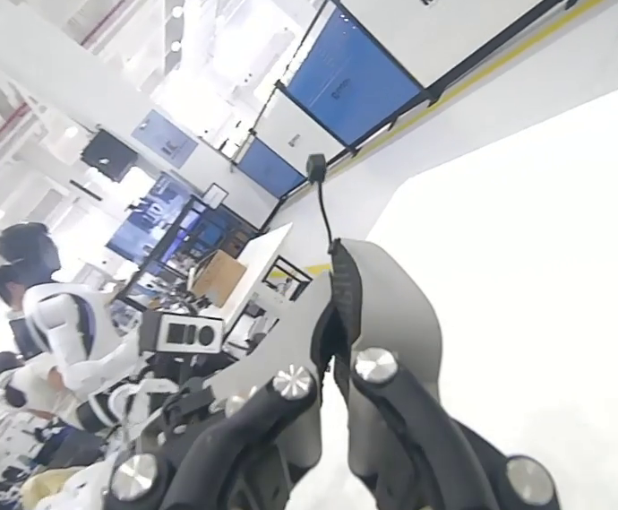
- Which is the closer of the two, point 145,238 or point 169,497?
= point 169,497
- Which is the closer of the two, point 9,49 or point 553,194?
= point 553,194
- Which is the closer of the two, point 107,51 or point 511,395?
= point 511,395
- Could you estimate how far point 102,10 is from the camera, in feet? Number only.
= 16
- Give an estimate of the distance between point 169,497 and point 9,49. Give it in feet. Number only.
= 15
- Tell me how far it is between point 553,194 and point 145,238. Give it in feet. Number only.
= 16
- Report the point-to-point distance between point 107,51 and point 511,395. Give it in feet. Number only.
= 19
